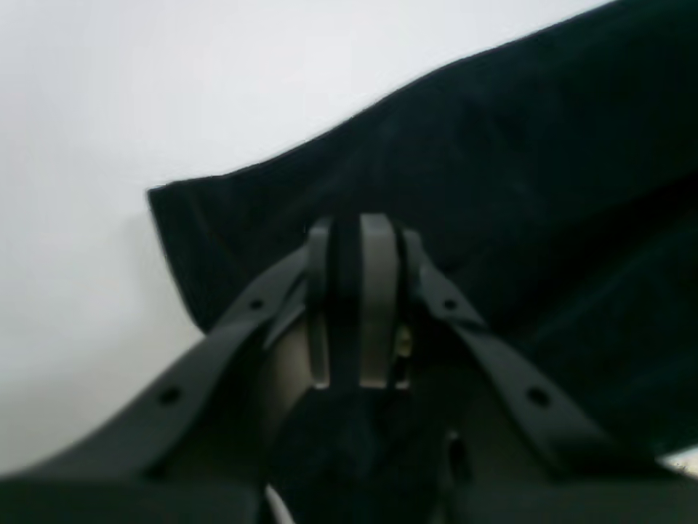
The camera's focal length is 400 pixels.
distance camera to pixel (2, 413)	0.232 meters
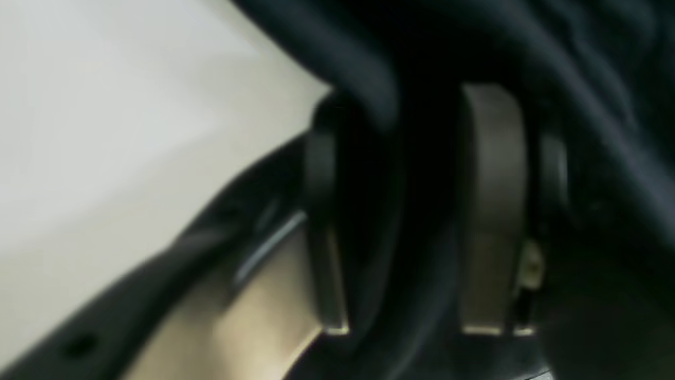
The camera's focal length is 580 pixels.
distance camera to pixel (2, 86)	0.110 meters
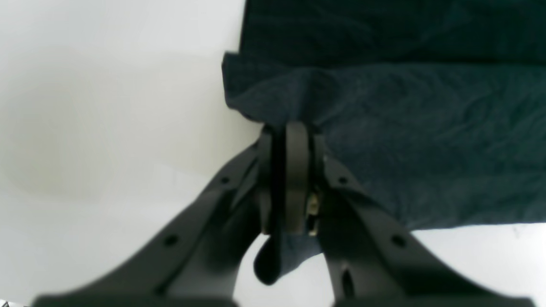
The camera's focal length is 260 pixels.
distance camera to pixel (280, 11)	0.210 meters
